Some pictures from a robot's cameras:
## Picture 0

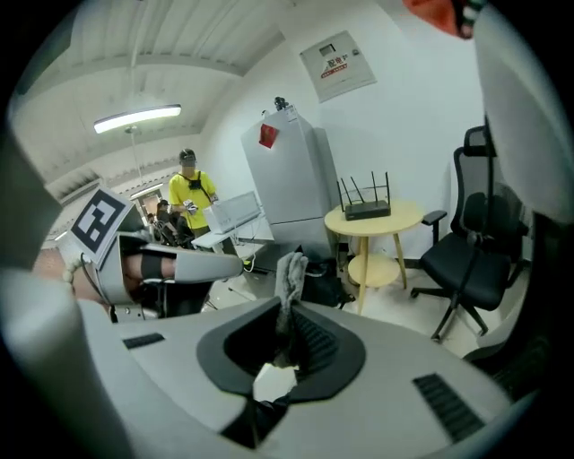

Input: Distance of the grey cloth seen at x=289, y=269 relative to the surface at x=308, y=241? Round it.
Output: roughly 106 cm
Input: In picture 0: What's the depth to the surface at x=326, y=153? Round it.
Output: roughly 122 cm
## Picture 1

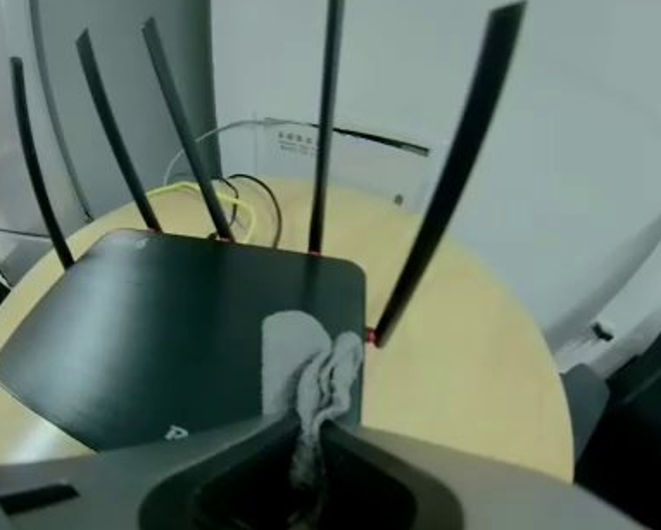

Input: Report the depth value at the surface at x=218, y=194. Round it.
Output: roughly 33 cm
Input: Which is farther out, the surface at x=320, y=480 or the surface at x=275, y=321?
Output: the surface at x=275, y=321
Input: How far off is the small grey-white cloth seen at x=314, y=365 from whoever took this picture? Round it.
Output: roughly 12 cm
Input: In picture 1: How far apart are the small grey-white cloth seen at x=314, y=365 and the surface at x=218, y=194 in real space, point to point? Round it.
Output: roughly 30 cm
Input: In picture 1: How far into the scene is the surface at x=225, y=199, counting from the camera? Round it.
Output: roughly 33 cm
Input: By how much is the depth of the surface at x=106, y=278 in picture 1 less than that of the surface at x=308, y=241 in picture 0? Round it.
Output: 100 cm
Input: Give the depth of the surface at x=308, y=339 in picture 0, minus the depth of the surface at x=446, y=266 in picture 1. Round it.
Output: -22 cm
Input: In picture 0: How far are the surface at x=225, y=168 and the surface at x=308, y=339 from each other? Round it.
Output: roughly 262 cm
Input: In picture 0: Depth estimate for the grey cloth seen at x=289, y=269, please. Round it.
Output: roughly 12 cm
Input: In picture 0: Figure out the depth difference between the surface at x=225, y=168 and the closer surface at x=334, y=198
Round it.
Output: roughly 81 cm
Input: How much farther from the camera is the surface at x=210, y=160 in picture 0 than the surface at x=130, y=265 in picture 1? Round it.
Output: 222 cm
